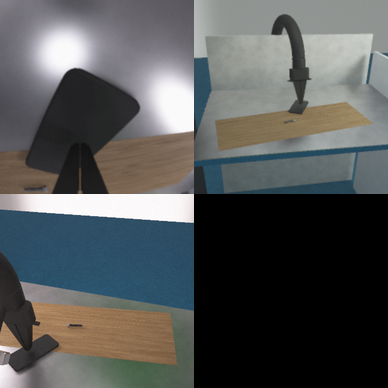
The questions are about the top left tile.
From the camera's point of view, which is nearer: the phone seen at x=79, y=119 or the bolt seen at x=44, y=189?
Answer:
the phone
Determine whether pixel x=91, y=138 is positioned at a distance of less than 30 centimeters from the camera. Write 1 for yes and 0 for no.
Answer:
1
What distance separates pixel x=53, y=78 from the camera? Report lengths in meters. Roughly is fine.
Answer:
0.10 meters
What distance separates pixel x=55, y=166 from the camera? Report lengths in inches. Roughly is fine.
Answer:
6 inches
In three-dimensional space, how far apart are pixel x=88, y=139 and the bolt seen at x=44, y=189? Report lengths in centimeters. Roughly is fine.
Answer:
16 centimeters
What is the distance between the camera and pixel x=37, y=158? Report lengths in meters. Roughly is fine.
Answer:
0.14 meters
